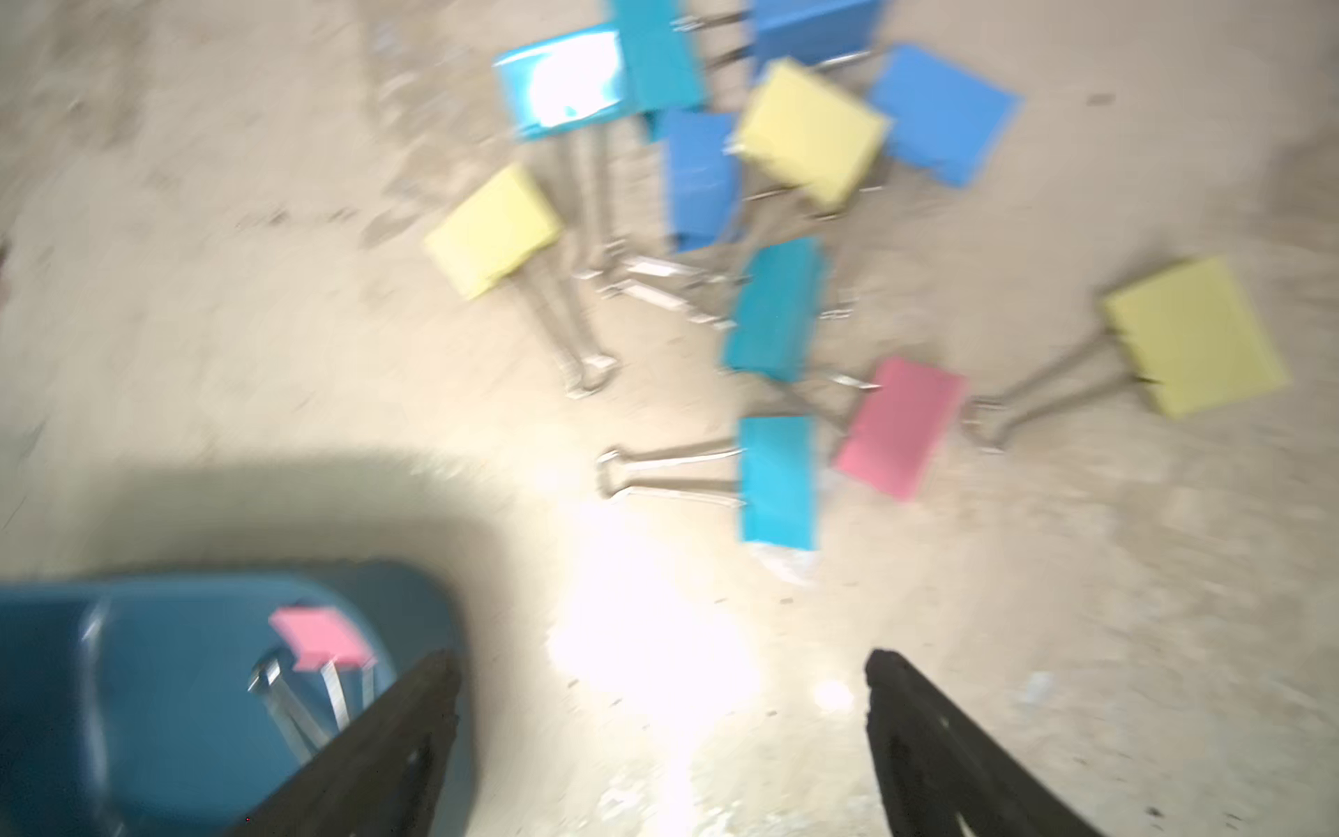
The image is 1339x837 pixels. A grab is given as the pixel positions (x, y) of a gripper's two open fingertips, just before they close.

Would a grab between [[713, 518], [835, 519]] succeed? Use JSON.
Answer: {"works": true}

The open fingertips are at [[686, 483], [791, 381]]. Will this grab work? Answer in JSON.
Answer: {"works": false, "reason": "slips"}

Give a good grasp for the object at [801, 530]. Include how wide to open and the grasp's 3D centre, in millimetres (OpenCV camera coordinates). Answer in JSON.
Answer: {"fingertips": [[721, 488], [826, 467]], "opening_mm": 47, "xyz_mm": [50, 26, 211]}

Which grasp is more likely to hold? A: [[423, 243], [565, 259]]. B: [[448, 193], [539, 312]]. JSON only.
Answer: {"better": "B", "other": "slips"}

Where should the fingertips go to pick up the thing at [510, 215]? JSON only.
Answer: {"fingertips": [[441, 285], [563, 193]]}

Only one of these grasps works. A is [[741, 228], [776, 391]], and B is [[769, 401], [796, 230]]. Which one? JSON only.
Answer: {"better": "B", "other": "slips"}

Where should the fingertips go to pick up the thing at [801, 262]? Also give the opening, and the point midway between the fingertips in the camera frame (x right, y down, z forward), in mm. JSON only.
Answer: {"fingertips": [[751, 409], [803, 220]], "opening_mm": 82, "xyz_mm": [52, -42, 210]}

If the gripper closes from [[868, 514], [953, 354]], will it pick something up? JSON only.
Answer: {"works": true}

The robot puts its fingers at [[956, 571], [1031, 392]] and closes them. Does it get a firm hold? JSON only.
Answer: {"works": false, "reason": "misses"}

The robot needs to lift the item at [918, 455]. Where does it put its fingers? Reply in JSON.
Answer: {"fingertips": [[865, 518], [932, 339]]}

